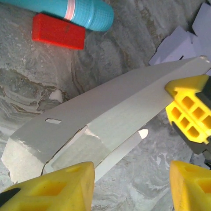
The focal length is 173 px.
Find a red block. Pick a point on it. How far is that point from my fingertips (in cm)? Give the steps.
Where the fingertips would meet: pixel (131, 170), depth: about 9.3 cm
Red block: pixel (58, 31), depth: about 21.5 cm
Forward = object depth - fingertip depth = 21.5 - 9.3 = 12.2 cm
Right of the fingertips: about -9.0 cm
Down from the fingertips: about -12.8 cm
Distance = sqrt(forward^2 + right^2 + down^2) = sqrt(12.2^2 + (-9.0)^2 + (-12.8)^2) = 19.8 cm
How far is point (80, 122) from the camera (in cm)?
13.6
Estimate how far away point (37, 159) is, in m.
0.118
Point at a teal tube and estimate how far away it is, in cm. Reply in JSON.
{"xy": [73, 11], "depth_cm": 21.3}
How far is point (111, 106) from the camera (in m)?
0.143
